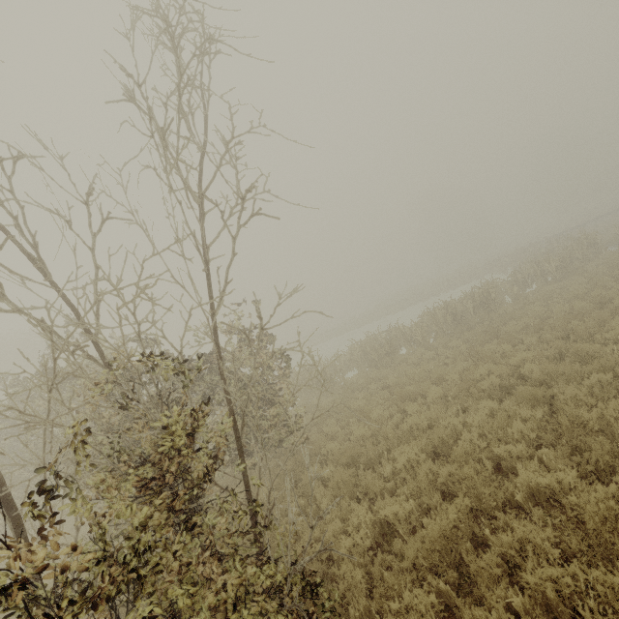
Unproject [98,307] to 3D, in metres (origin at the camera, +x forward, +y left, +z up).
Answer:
(4.11, 2.81, 0.03)

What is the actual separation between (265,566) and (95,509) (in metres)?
8.61

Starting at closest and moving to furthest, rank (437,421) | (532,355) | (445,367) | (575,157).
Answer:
(437,421)
(532,355)
(445,367)
(575,157)

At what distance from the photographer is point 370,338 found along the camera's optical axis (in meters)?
19.5

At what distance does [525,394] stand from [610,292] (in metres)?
7.95

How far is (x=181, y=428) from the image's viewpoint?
3273mm

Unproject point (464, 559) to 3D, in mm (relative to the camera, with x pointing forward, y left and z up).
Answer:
(4277, -2145, -3455)

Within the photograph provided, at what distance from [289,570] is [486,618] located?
7.34 feet

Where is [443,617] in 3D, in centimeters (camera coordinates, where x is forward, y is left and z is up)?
(389, -168, -387)

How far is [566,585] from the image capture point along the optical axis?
3.34 metres

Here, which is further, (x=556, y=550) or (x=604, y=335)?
(x=604, y=335)

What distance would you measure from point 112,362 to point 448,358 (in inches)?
493

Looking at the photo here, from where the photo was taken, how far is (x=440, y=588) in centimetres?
400

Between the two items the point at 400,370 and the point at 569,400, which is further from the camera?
the point at 400,370

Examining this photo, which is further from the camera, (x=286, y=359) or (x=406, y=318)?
(x=406, y=318)

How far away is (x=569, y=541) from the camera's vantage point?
3.89 metres

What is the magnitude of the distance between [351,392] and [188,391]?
34.2 ft

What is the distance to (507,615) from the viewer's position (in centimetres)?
336

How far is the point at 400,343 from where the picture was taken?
17953 mm

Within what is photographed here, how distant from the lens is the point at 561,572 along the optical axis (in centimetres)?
359

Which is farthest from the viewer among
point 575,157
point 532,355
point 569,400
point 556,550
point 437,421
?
point 575,157
